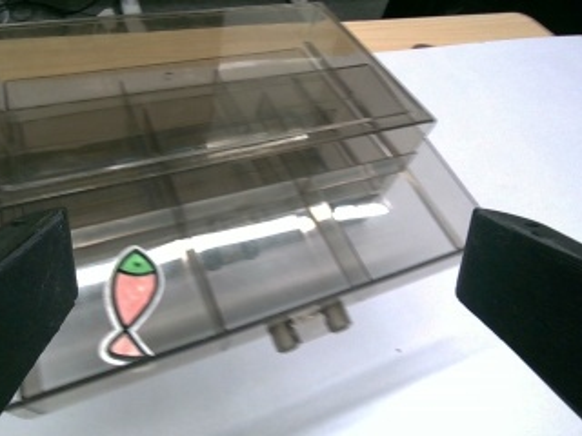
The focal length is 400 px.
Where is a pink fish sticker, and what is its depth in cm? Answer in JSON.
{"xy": [137, 280], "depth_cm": 17.4}
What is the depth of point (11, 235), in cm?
7.6
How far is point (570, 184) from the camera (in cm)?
36.7
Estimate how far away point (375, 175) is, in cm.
23.8
